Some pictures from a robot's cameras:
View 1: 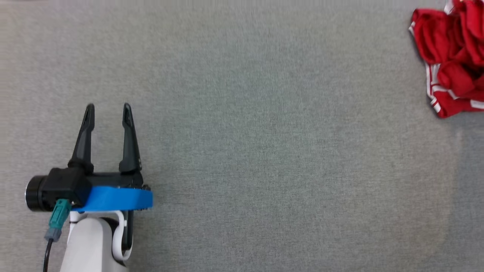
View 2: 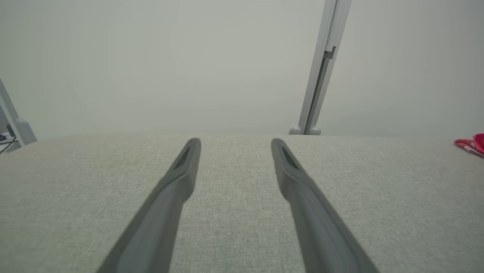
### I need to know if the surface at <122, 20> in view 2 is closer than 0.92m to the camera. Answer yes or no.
Yes.

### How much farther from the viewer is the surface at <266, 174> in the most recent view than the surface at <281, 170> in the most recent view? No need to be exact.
0.15m.

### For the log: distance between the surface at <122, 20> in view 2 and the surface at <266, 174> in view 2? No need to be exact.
0.55m.

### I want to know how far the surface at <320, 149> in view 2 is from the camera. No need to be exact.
0.30m.

